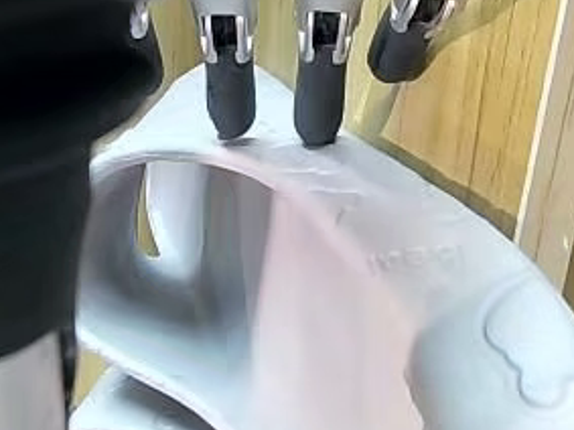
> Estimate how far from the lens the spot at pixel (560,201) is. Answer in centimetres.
13.9 centimeters
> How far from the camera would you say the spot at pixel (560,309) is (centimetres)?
13.4 centimeters
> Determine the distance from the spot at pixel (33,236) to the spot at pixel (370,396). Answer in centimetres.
11.3 centimeters
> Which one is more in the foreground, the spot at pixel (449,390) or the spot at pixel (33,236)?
the spot at pixel (33,236)
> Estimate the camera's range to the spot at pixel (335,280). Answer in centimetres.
15.8 centimeters
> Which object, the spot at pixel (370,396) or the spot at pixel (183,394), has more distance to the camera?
the spot at pixel (183,394)
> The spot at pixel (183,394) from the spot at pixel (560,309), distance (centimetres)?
11.3 centimeters
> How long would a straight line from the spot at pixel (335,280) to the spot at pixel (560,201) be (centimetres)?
5.6 centimeters
